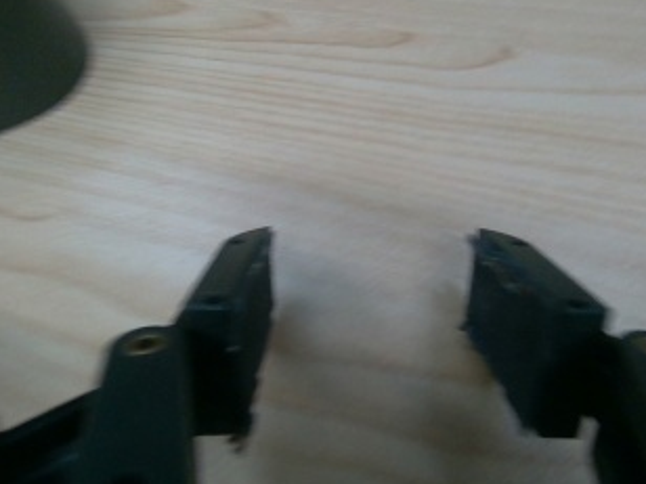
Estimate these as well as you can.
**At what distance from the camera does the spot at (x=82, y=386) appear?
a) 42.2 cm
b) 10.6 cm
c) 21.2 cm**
b)

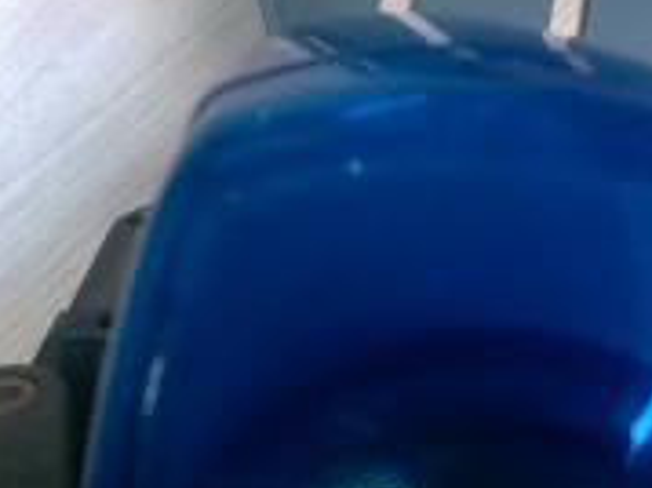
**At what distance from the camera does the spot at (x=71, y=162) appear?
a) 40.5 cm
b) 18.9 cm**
b)

